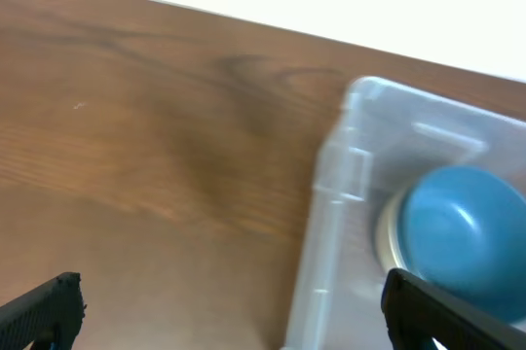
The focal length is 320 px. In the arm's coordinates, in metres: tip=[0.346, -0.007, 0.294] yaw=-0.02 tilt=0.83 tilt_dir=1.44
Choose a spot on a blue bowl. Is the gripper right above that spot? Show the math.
Blue bowl: pixel (468, 218)
Going straight down, the gripper lands at: (194, 293)
Offset right in the picture ≈ 0.335 m
Offset up in the picture ≈ 0.089 m
Picture right, in the arm's axes = (cos(yaw), sin(yaw)) = (cos(-0.02), sin(-0.02)) = (1.000, -0.020)
Picture up, in the arm's axes = (-sin(yaw), cos(yaw)) = (0.020, 1.000)
Move = offset right × picture right + offset up × picture up = 0.335 × (1.000, -0.020) + 0.089 × (0.020, 1.000) = (0.337, 0.082) m
Target = tip + move = (0.346, -0.007) + (0.337, 0.082) = (0.683, 0.075) m
Distance to move = √(0.337² + 0.082²) = 0.347 m
Lined up (within 0.02 m)? 0.347 ≥ 0.02, so no
